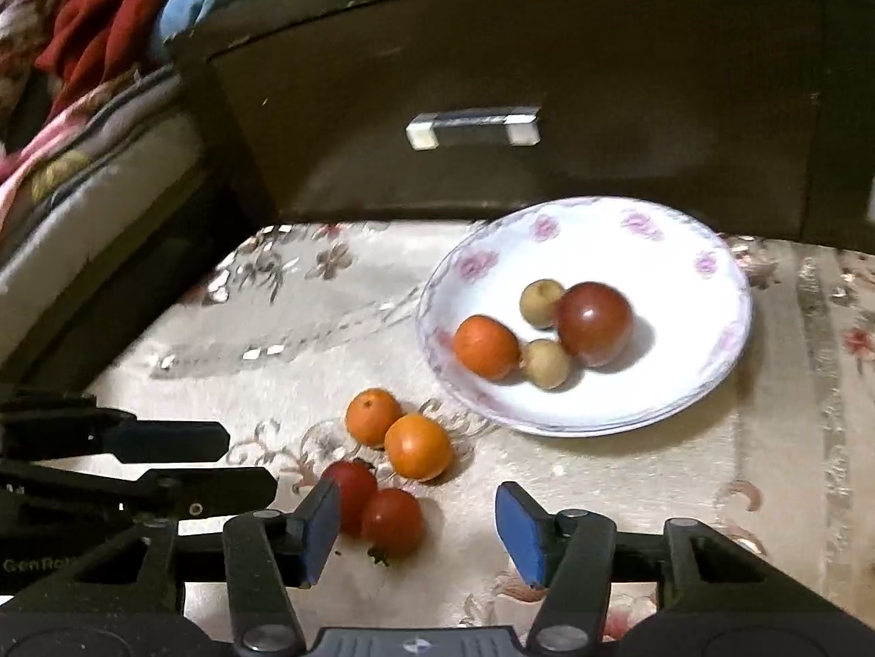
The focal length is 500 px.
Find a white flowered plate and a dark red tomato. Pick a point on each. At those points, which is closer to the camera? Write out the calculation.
White flowered plate: pixel (684, 286), depth ~ 25.8 cm
Dark red tomato: pixel (392, 523), depth ~ 20.9 cm
Depths: 20.9 < 25.8
Closer: dark red tomato
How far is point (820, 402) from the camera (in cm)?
19.4
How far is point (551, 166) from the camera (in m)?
0.312
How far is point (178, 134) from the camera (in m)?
0.411
